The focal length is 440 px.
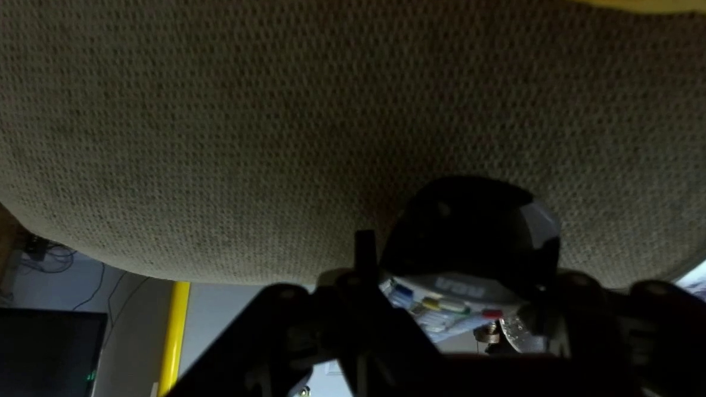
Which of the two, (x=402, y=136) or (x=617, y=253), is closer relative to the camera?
(x=402, y=136)

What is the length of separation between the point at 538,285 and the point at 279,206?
101 mm

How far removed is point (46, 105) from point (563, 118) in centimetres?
18.1

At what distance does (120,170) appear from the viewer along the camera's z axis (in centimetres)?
17.4

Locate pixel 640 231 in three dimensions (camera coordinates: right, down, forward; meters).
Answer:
(0.116, 0.013, 0.175)

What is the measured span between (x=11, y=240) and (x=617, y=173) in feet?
8.97

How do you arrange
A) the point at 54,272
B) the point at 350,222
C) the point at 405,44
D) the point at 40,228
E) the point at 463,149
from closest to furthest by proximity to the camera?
the point at 405,44
the point at 463,149
the point at 350,222
the point at 40,228
the point at 54,272

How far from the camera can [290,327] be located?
10.7cm

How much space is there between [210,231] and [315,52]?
3.92 inches

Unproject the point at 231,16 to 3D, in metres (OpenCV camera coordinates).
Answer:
(-0.037, -0.056, 0.136)

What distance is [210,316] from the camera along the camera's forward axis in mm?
2036

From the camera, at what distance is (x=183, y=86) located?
14.8cm

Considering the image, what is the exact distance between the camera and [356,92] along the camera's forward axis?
14.2 centimetres

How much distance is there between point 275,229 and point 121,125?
0.07m

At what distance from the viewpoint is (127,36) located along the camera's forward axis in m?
0.14

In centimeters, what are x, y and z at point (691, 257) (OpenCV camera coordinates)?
(14.8, 2.6, 18.9)

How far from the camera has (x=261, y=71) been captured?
14.1 cm

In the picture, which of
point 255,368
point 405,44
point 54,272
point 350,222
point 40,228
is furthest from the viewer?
point 54,272

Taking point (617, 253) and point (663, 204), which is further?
point (617, 253)

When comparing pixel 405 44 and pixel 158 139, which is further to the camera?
pixel 158 139

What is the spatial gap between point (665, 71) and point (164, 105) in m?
0.16

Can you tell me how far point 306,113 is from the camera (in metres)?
0.15

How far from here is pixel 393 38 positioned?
131 mm
